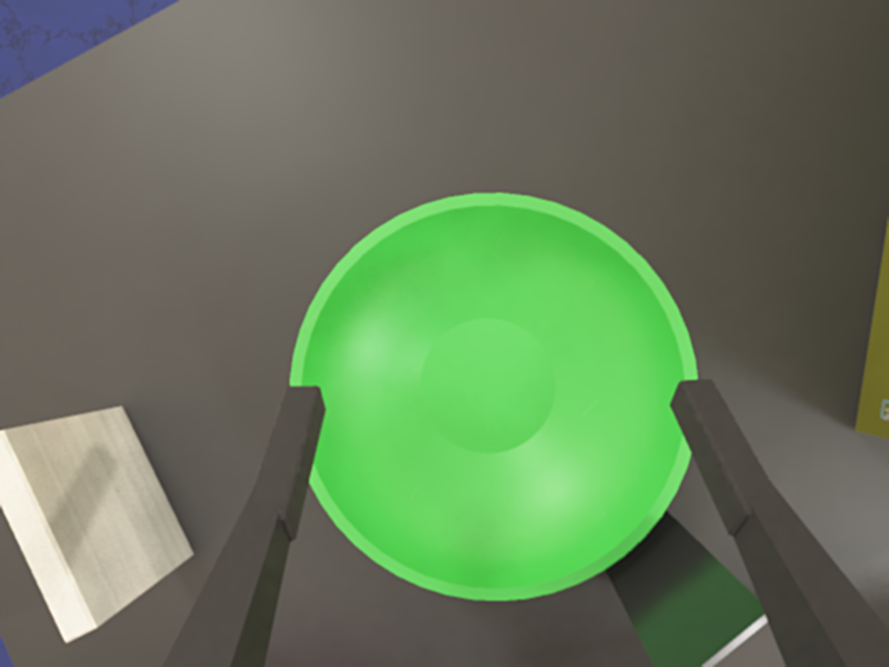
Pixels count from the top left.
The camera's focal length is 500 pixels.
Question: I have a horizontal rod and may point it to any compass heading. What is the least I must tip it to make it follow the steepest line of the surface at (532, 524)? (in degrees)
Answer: 38°.

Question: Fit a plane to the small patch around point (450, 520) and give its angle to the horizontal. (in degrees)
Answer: 36°.

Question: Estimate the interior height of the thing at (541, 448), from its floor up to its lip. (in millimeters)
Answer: 30 mm.

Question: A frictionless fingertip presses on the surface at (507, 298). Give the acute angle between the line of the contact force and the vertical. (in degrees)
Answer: 24°.

